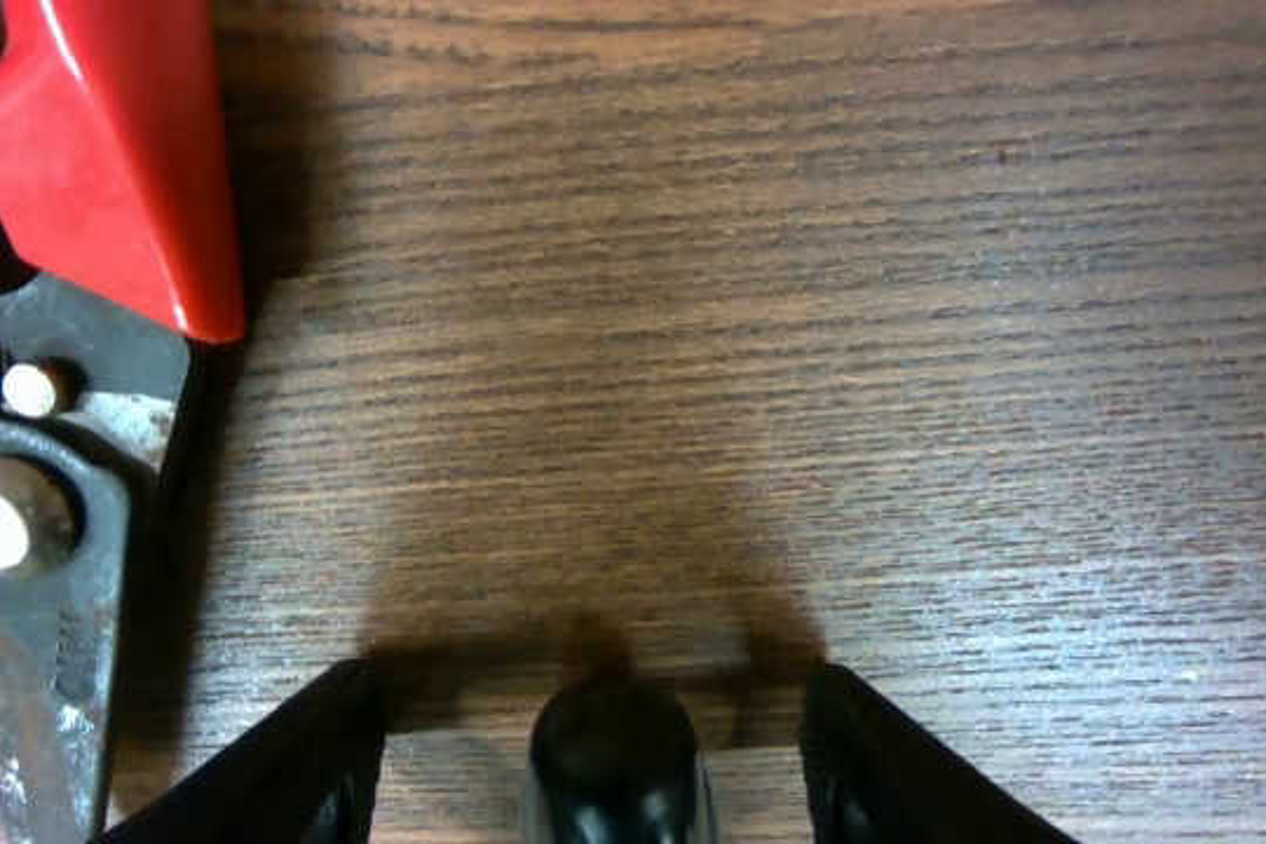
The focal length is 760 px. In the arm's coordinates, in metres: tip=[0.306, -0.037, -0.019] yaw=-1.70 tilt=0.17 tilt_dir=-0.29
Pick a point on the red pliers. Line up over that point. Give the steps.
Red pliers: at (19, 388)
Spot straight below the gripper: (591, 698)
Error right in the image ≈ -0.056 m
Error up in the image ≈ 0.042 m
Image right, in the arm's axes = (cos(yaw), sin(yaw)) = (cos(-1.70), sin(-1.70)) = (-0.129, -0.992)
Image up, in the arm's axes = (-sin(yaw), cos(yaw)) = (0.992, -0.129)
Move = error right * image right + error up * image up = -0.056 * (-0.129, -0.992) + 0.042 * (0.992, -0.129) = (0.049, 0.050) m
New position = tip + move = (0.306, -0.037) + (0.049, 0.050) = (0.355, 0.013) m
Length of the move = sqrt(0.049^2 + 0.050^2) = 0.070 m
Lined up to begin with (within 0.02 m)? 0.070 >= 0.02, so no
